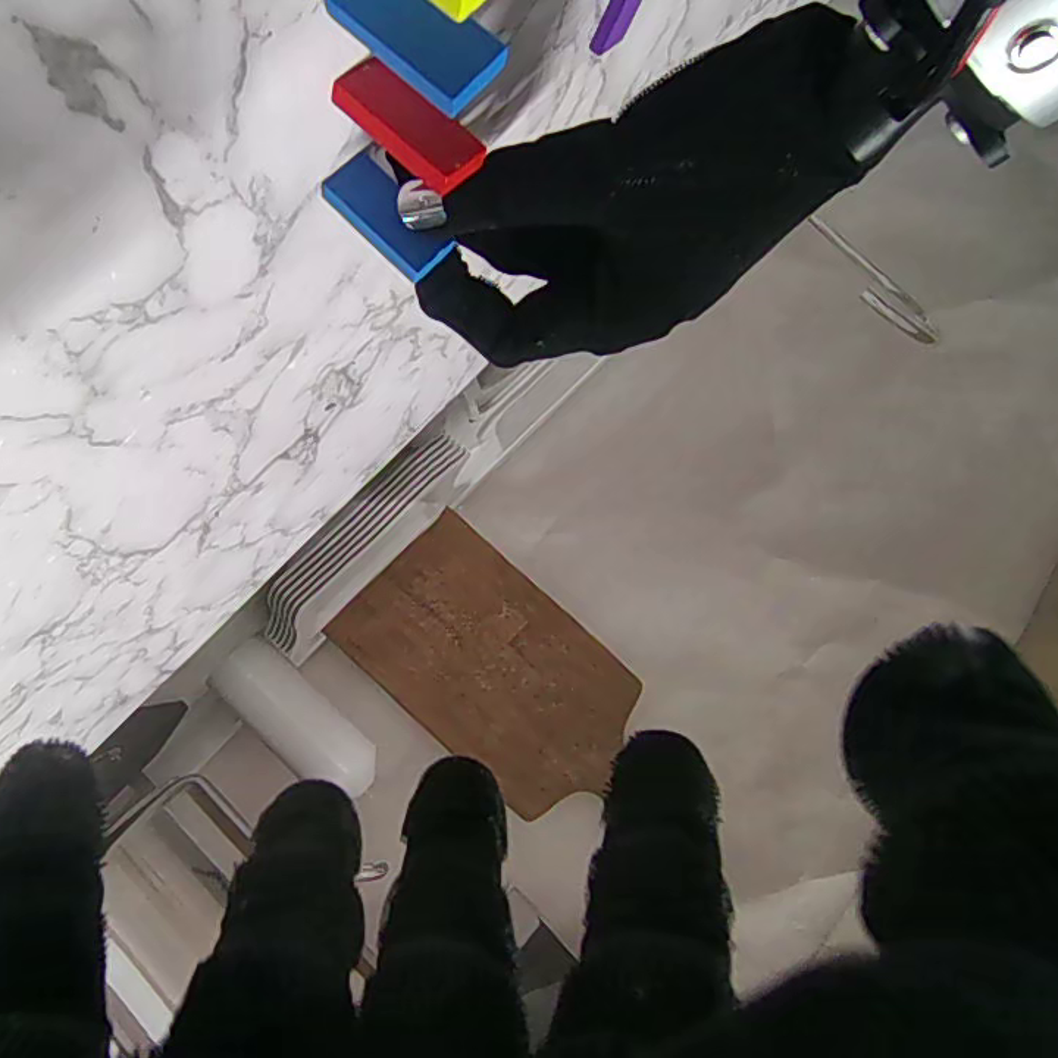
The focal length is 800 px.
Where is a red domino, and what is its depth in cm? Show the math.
Position in the image: (422, 137)
Opposite edges: (345, 74), (469, 175)
Span in the image = √((469 − 345)² + (175 − 74)²) = 160 px
True span ≈ 4.5 cm
Distance = focal length × true span / span in the image = 800 × 4.5 / 160 = 22.5 cm
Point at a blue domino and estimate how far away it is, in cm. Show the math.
Position in the image: (363, 193)
Opposite edges: (341, 166), (432, 268)
Span in the image = √((432 − 341)² + (268 − 166)²) = 137 px
True span ≈ 4.6 cm
Distance = focal length × true span / span in the image = 800 × 4.6 / 137 = 26.9 cm
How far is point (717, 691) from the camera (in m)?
0.75
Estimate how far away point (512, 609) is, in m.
0.77
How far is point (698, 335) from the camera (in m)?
0.82
